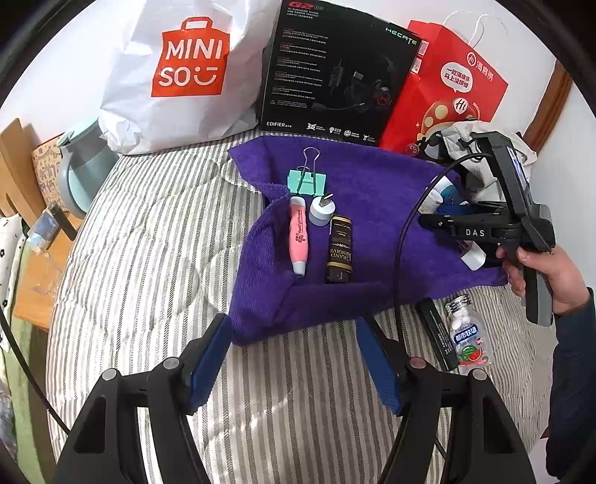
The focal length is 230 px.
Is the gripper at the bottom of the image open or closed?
The gripper is open.
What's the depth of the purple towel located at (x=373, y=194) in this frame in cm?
27.5 centimeters
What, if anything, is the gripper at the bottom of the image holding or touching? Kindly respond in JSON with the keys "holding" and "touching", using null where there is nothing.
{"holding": null, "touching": null}
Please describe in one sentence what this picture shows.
A gripper with two black arms and blue pads is positioned over a striped fabric surface, on which a purple towel with several small items lies in front of shopping bags and a headset box, while a hand on the right holds a black device.
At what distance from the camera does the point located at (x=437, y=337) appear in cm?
17.6 centimeters
